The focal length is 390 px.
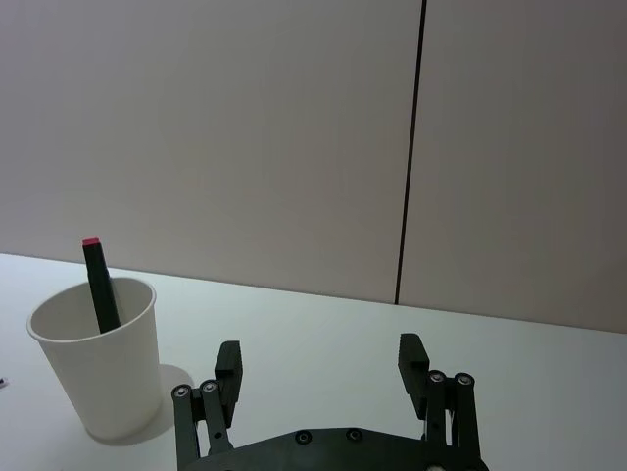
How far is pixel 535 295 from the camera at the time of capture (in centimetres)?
46.7

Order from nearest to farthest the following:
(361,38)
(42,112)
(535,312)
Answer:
(361,38)
(535,312)
(42,112)

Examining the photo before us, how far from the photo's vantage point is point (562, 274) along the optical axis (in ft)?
1.466

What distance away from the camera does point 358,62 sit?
407mm

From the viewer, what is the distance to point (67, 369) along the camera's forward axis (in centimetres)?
27.8

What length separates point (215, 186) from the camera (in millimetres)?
508

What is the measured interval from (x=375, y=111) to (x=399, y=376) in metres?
0.285

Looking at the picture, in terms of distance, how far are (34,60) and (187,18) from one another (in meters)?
0.222

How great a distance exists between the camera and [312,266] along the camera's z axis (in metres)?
0.525

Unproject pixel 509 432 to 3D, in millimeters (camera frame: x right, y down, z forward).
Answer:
(178, 176, 342)

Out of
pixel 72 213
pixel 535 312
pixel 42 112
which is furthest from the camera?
pixel 72 213

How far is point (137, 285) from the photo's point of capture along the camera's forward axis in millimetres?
341

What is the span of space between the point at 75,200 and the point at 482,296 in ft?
1.912

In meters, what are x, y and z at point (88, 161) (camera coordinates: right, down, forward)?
(-0.309, -0.104, 0.532)

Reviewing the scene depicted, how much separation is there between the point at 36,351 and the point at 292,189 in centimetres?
34.2

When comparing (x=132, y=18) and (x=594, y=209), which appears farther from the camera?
(x=132, y=18)

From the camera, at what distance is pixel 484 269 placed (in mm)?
469

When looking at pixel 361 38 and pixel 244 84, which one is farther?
pixel 244 84

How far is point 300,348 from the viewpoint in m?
0.436

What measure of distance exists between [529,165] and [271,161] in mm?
289

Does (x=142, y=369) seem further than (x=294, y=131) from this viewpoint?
No

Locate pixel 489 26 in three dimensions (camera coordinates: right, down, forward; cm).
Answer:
(17.0, -19.9, 36.5)

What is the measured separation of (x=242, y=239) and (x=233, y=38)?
0.248 metres
